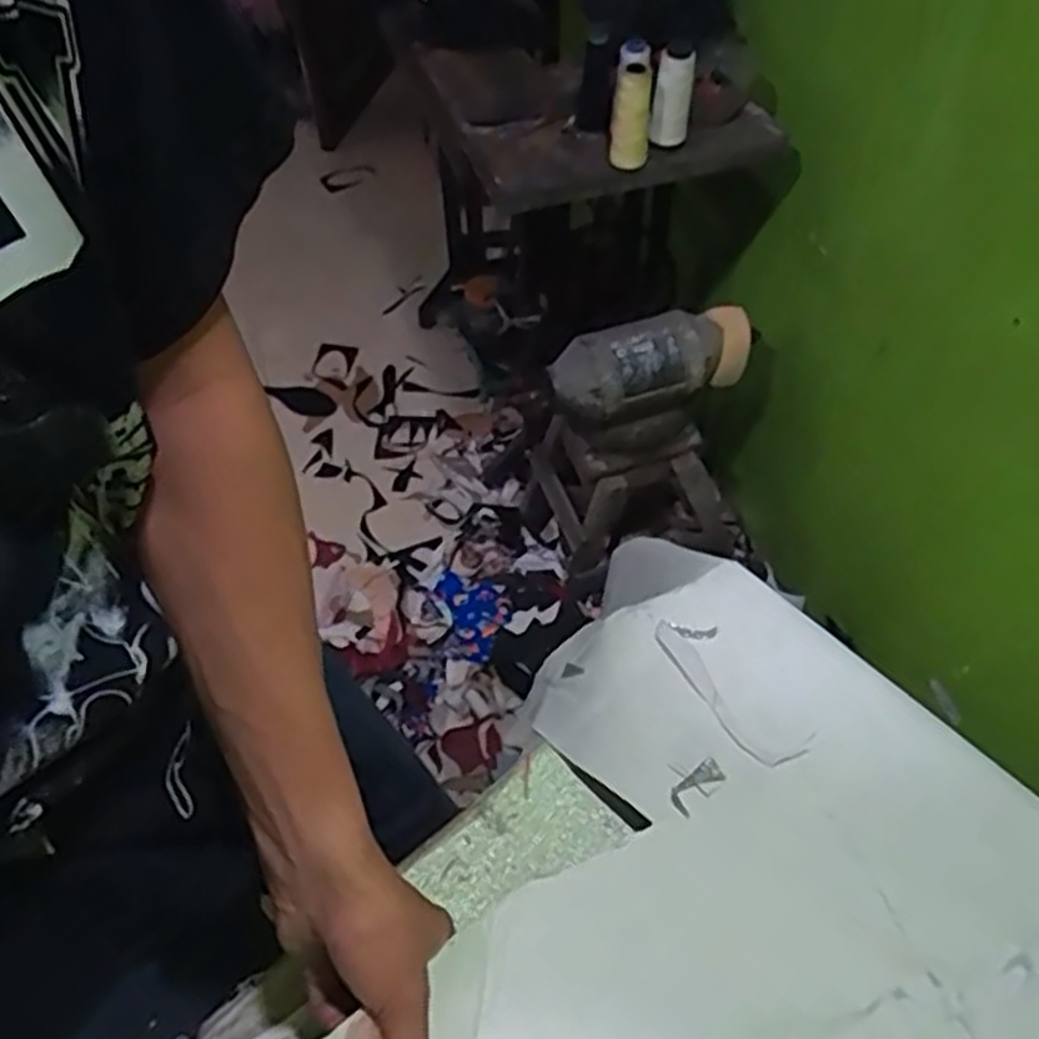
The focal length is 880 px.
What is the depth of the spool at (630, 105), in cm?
102.6
